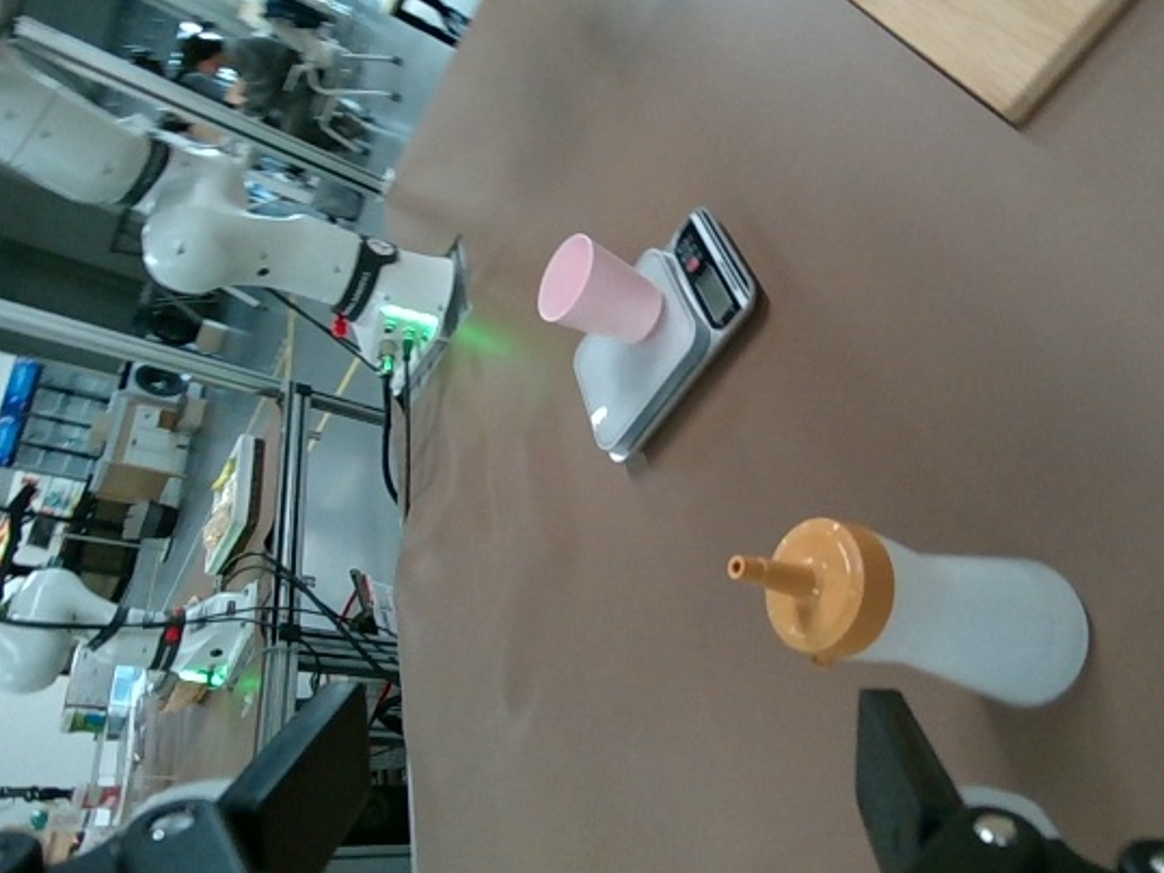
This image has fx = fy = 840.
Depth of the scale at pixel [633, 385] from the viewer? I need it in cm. about 71.3 cm
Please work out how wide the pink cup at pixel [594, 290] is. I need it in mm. about 67 mm
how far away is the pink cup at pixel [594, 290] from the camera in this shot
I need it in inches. about 26.3 in
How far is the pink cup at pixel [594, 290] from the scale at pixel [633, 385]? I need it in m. about 0.092 m
